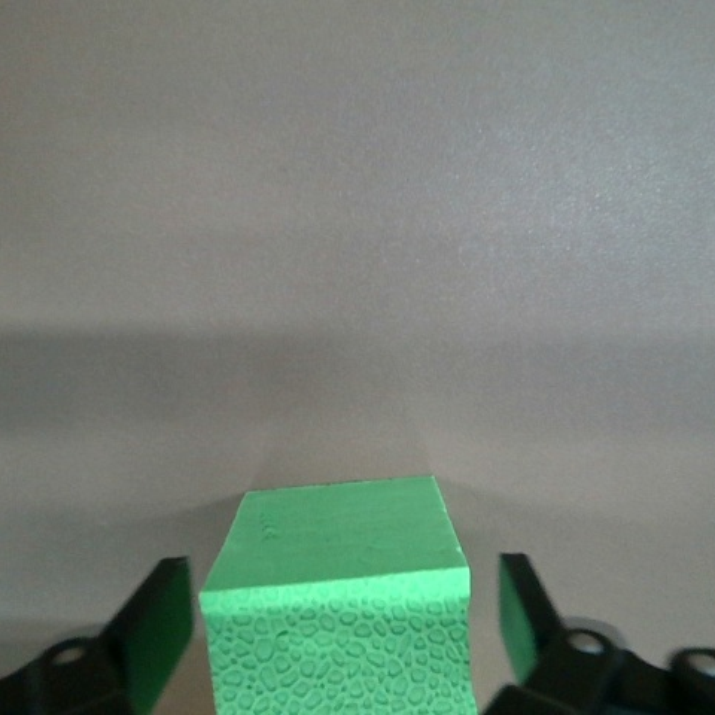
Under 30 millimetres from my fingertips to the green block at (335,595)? No.
